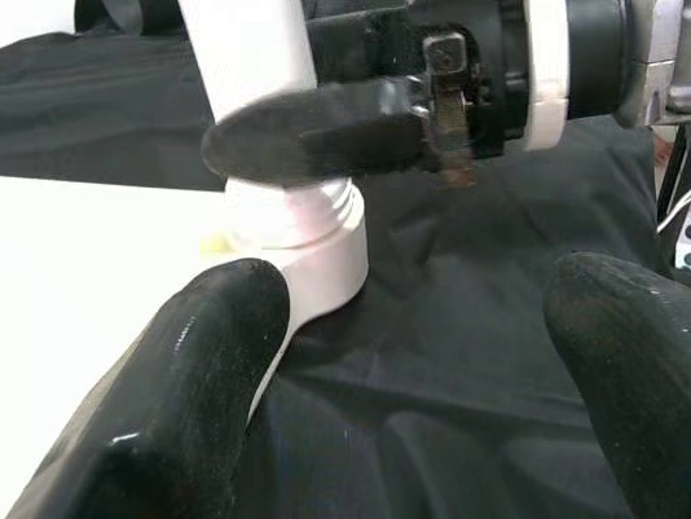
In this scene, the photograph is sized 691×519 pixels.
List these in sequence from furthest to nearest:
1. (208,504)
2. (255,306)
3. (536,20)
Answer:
(536,20)
(255,306)
(208,504)

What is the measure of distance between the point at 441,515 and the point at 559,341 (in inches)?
3.95

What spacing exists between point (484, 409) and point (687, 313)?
0.447ft

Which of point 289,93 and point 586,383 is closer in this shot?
point 586,383

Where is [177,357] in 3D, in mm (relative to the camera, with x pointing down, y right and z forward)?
(12, -21, 67)

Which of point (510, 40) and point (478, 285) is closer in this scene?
point (510, 40)

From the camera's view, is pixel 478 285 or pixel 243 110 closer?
pixel 243 110

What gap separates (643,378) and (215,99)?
0.451 feet

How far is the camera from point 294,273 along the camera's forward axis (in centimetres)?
20.2

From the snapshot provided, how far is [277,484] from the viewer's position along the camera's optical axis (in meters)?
0.186

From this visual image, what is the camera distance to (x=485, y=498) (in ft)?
0.560

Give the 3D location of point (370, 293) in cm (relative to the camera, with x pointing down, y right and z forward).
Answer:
(1.6, 1.2, 24.7)

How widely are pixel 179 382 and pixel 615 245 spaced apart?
0.230 m

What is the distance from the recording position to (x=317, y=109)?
142 mm

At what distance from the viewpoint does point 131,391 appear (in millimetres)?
62

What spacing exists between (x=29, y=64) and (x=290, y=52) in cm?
46.6

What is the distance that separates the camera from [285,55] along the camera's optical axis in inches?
5.93

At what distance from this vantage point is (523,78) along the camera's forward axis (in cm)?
14.8

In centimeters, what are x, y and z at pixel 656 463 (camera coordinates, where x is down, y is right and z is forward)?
(2.7, 4.0, 6.6)

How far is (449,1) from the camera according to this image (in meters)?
0.146

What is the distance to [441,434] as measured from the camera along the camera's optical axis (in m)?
0.190

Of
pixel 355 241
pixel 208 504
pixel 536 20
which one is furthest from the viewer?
pixel 355 241
